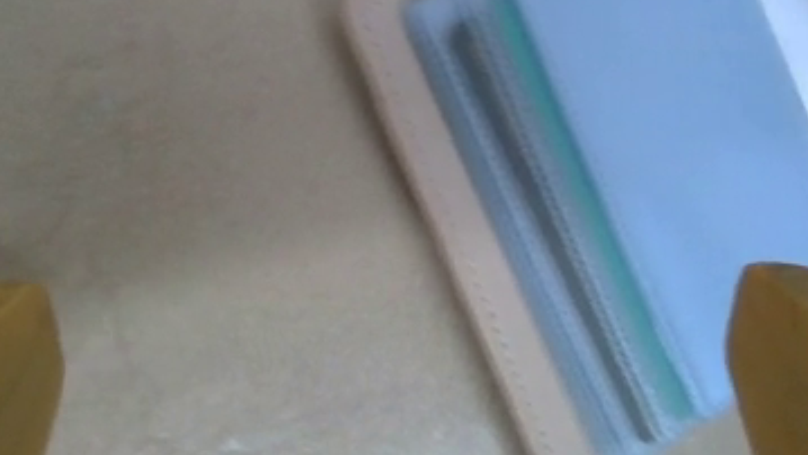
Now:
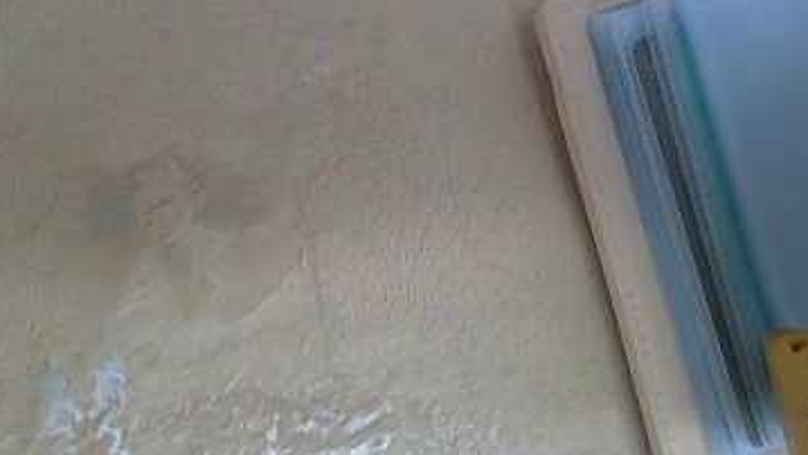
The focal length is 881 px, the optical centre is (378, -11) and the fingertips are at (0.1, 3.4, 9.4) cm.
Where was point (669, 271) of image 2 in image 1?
[526, 271]
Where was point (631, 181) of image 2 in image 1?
[470, 179]
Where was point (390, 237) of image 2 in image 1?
[204, 280]
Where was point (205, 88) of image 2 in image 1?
out of view
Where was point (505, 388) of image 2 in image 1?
[358, 420]
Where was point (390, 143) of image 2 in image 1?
[192, 174]
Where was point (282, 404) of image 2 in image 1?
out of view
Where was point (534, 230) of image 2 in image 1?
[370, 244]
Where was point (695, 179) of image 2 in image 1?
[543, 169]
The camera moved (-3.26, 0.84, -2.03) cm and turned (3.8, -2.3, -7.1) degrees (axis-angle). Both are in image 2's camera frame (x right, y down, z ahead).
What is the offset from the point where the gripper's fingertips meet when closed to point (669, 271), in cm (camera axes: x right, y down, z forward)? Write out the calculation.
Same point in image 1: (526, 271)
Lens distortion: small
Corrected for the turn = (526, 271) rotated by (-3.8, 2.3, 7.1) degrees = (526, 358)
Shift in x = 526 - 669 = -143 px
Pixels from centre = 526 - 378 = 148 px
Depth = (focal length × move right - pixels from centre × move ahead) / shift = (881 × (-3.26) - 148 × (-2.03)) / (-143) = (-2872.06 - (-300.44)) / (-143) = -2571.62 / (-143) = 18.0 cm
Right of the camera = (x - centre x) × depth / focal length = (669 - 378) × 18.0 / 881 = 5.9 cm
Down from the camera = (y - centre y) × depth / focal length = (271 - (-11)) × 18.0 / 881 = 5.8 cm
Offset = (right, down, depth) - fingertips = (5.9, 5.8, 18.0) - (0.1, 3.4, 9.4) = (5.8, 2.4, 8.6) cm
Between the fingers? no
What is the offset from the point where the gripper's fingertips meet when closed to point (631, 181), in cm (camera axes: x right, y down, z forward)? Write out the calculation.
Same point in image 1: (470, 179)
Lens distortion: small
Corrected for the turn = (470, 179) rotated by (-3.8, 2.3, 7.1) degrees = (479, 254)
Shift in x = 479 - 631 = -152 px
Pixels from centre = 479 - 378 = 101 px
Depth = (focal length × move right - pixels from centre × move ahead) / shift = (881 × (-3.26) - 101 × (-2.03)) / (-152) = (-2872.06 - (-205.03)) / (-152) = -2667.03 / (-152) = 17.5 cm
Right of the camera = (x - centre x) × depth / focal length = (631 - 378) × 17.5 / 881 = 5.0 cm
Down from the camera = (y - centre y) × depth / focal length = (181 - (-11)) × 17.5 / 881 = 3.8 cm
Offset = (right, down, depth) - fingertips = (5.0, 3.8, 17.5) - (0.1, 3.4, 9.4) = (4.9, 0.4, 8.1) cm
Between the fingers? no
